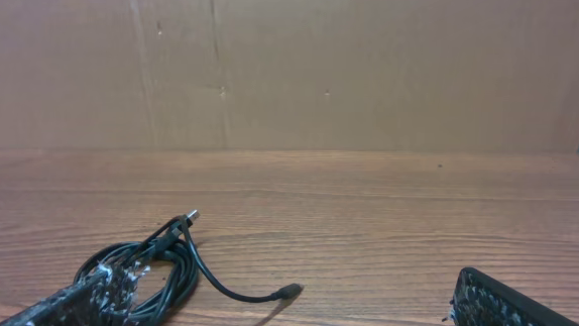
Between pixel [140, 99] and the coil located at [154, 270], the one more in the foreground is the coil located at [154, 270].
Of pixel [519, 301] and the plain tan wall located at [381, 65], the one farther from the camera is the plain tan wall located at [381, 65].
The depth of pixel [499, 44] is 20.8 inches.
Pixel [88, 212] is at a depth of 18.3 inches.
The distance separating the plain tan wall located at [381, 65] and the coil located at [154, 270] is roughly 18.3 inches.
